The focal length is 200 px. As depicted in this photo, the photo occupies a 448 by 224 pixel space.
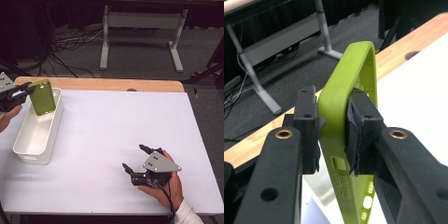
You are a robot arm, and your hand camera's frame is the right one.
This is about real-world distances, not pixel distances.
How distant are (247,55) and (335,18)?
121.5cm

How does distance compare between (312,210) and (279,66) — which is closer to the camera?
(312,210)

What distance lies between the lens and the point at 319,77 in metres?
1.677

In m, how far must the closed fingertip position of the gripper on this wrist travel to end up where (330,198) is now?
0.180

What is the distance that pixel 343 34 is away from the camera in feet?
7.106

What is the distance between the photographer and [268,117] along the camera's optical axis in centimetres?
145.7

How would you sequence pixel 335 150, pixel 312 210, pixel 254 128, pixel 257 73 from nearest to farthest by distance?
pixel 335 150
pixel 312 210
pixel 254 128
pixel 257 73

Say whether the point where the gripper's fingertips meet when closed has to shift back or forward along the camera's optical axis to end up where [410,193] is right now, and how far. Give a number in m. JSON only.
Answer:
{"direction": "back", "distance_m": 0.050}

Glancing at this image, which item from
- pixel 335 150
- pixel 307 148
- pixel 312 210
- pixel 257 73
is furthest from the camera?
pixel 257 73

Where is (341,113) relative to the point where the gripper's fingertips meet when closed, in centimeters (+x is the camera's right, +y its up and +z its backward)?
(0.8, -0.5, 0.6)

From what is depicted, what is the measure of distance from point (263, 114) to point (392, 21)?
1154 mm

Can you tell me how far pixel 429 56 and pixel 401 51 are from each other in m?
0.085

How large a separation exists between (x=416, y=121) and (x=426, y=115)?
0.020 m

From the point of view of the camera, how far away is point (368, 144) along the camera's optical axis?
8.7cm

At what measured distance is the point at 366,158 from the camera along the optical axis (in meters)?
0.089

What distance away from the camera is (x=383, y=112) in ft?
1.131

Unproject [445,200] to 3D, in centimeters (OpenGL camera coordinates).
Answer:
(2.8, -2.3, -5.5)

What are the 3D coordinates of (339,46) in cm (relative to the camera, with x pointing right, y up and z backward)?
(2.7, 64.1, -198.5)

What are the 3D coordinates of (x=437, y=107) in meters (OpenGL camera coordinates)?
(0.158, 0.007, -0.333)

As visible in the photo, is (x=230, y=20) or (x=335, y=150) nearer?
(x=335, y=150)

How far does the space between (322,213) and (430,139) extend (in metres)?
0.176

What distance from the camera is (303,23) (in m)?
1.685

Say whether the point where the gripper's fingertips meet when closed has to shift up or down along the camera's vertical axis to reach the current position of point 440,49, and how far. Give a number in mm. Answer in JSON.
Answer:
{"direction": "up", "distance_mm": 130}

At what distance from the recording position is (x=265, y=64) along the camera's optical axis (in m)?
2.014

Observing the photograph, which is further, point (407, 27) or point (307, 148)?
point (407, 27)

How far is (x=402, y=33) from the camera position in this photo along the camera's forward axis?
1.564 m

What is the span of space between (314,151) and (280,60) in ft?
6.977
